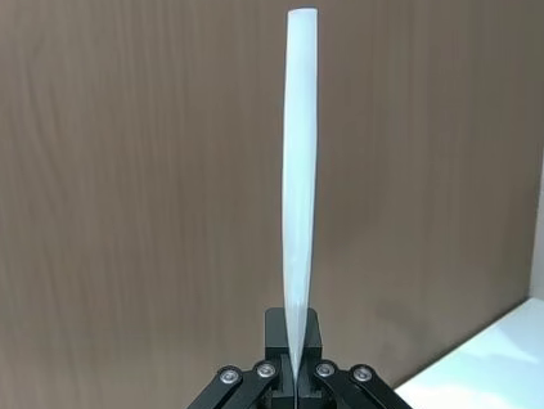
The distance from the camera to the spot at pixel (125,63) is 31.4 cm.
From where the picture was taken, the spot at pixel (25,223) is about 29.3 cm away.
The straight-line distance between the spot at pixel (302,295) and the spot at pixel (25,223) is 20.7 cm.
The spot at pixel (331,254) and the spot at pixel (220,81) differ in depth, and the closer of them is the spot at pixel (220,81).
